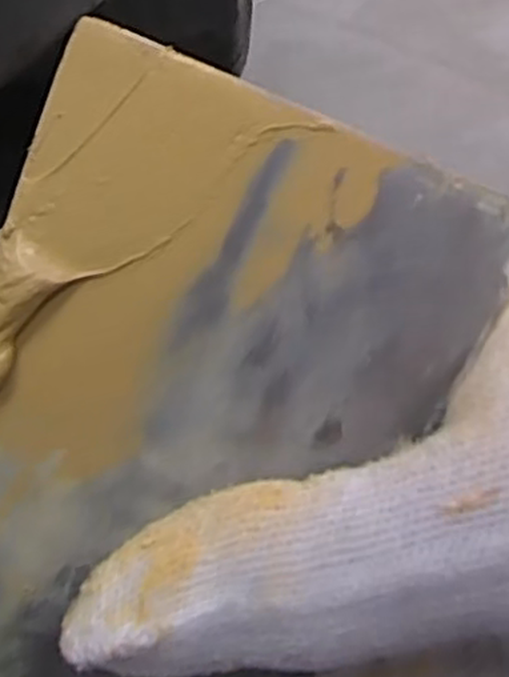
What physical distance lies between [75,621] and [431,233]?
76 millimetres

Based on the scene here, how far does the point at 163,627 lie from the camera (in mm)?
114

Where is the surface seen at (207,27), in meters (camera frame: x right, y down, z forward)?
(-0.034, -0.223, 0.554)

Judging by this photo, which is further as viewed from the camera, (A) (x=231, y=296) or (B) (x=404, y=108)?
(B) (x=404, y=108)

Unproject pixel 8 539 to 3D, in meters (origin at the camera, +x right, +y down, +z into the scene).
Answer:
(-0.039, 0.032, 0.131)

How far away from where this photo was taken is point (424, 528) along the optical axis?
0.11 meters

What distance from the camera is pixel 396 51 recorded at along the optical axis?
1.02 metres

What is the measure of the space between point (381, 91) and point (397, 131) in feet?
0.28

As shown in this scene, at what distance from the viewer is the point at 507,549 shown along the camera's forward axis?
0.10 meters

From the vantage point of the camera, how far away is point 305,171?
0.12 m

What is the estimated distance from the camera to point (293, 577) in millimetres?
112

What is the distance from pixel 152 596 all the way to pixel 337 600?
26 mm

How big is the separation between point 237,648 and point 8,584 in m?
0.04

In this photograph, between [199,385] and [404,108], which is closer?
[199,385]

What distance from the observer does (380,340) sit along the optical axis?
125 millimetres

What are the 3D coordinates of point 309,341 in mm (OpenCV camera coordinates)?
(8, 0, 123)

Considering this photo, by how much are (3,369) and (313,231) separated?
0.05m

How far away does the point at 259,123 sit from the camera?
11.4 centimetres

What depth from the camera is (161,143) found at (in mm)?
114

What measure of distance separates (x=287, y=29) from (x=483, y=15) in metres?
0.28
